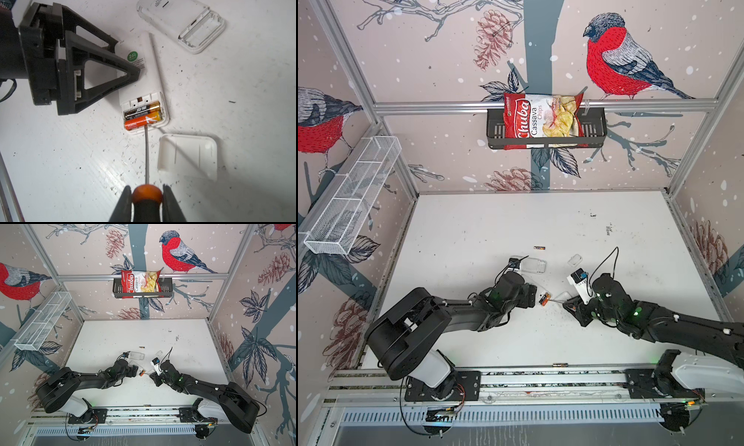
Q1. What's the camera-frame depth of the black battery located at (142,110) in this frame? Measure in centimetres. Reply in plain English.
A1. About 16.4 cm from the camera.

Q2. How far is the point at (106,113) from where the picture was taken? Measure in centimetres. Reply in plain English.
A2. It's 19.7 cm away.

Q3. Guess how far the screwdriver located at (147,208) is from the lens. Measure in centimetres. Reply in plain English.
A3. The screwdriver located at (147,208) sits about 7.9 cm away.

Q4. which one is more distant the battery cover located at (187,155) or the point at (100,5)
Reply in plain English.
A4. The farther one is the point at (100,5).

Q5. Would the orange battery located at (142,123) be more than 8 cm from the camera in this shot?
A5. Yep

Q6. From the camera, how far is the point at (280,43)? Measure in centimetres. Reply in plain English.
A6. It's roughly 15.1 cm from the lens.

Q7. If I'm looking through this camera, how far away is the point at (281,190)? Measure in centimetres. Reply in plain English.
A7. I'd estimate 11.7 cm.

